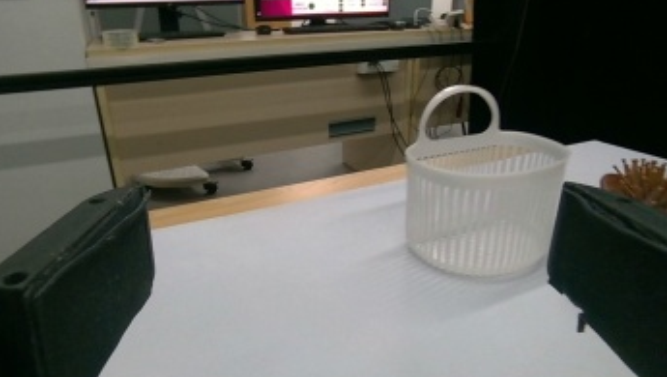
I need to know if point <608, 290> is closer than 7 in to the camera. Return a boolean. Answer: True
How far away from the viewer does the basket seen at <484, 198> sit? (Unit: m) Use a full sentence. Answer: The basket seen at <484, 198> appears at a camera distance of 0.319 m.
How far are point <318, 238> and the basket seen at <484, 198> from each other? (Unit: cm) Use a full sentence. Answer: The estimated distance from the basket seen at <484, 198> to point <318, 238> is 16.5 cm.
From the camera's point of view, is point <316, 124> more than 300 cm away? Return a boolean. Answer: False
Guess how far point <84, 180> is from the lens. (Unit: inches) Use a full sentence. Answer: The estimated depth of point <84, 180> from the camera is 50.5 in.
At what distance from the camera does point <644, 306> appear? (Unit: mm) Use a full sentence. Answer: Along the camera's viewing axis, point <644, 306> is 74 mm out.
